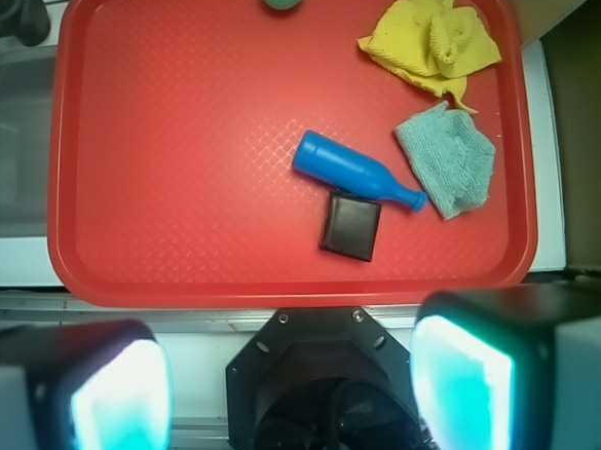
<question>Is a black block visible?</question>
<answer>yes</answer>
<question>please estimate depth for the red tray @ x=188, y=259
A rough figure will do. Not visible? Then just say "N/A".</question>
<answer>0.28 metres</answer>
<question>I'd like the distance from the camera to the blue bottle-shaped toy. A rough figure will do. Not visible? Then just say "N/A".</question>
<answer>0.27 metres</answer>
